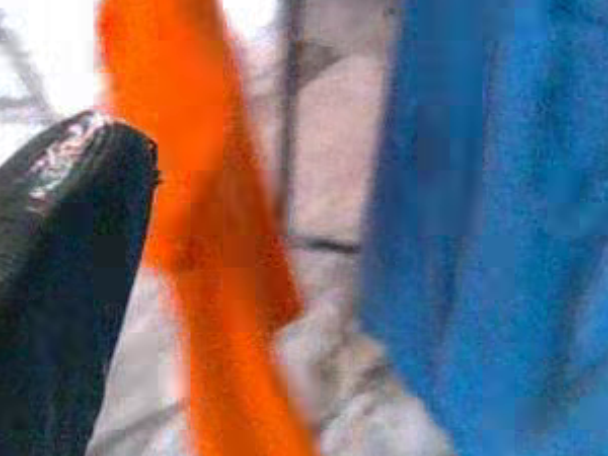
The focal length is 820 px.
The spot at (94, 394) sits 8.5 cm from the camera.
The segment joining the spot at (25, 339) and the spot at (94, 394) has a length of 1.9 cm.
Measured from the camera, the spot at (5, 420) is 6.7 cm away.
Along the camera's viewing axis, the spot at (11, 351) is 6.6 cm out.
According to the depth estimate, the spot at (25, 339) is 6.8 cm from the camera.
